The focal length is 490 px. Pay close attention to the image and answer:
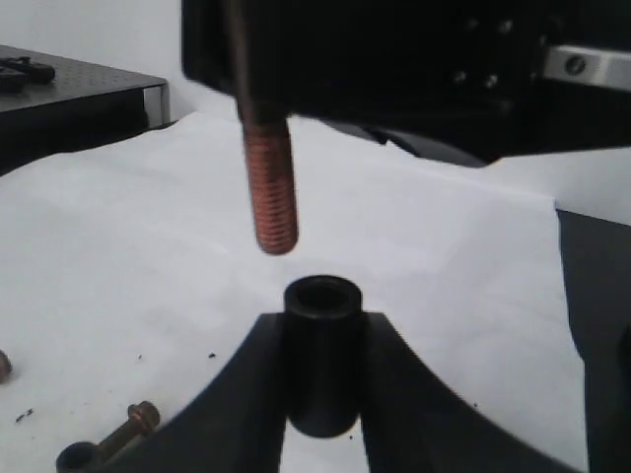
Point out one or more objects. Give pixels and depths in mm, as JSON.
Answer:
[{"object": "sleeve", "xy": [323, 380], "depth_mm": 106}, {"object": "bolt", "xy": [268, 187], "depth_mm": 93}]

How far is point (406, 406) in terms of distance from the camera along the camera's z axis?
0.076 meters

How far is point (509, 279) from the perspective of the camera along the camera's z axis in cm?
47.0

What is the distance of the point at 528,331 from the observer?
1.299 ft

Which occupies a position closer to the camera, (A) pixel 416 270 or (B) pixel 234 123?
(A) pixel 416 270

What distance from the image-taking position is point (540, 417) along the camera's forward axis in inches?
12.34

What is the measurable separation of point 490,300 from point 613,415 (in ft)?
0.426

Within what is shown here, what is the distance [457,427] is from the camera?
70mm

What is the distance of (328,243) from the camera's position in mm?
491

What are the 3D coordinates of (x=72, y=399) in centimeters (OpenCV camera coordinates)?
(-14.1, 10.7, 28.5)

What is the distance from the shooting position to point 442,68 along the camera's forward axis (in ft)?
0.318

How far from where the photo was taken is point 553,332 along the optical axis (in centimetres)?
40.0

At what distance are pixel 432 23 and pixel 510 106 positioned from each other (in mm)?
24

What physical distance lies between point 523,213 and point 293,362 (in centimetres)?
58.9

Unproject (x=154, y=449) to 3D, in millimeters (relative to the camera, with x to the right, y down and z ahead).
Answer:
(-21, 31, 65)

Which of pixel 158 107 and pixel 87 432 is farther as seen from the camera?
pixel 158 107

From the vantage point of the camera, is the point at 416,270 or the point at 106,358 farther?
the point at 416,270
